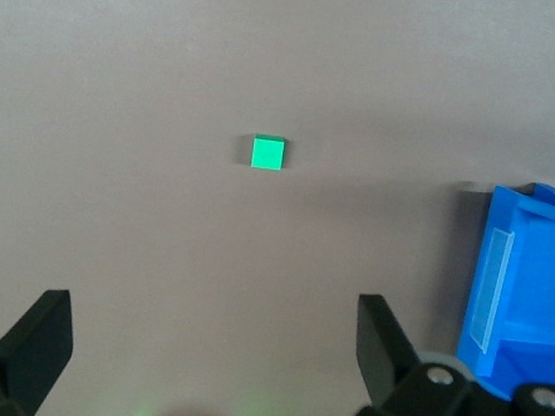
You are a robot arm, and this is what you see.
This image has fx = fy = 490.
is it lined up with the green cube at 268,153 within 2.4 centimetres or not
No.

what's the forward distance to the green cube at 268,153 from the fingertips along the tool axis
41.8 centimetres.

